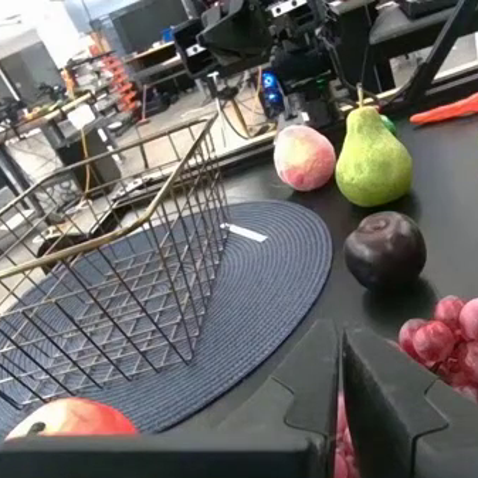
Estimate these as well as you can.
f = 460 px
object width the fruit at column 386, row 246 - 0.05 m.
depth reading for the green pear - 0.39 m.
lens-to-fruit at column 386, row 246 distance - 0.30 m.
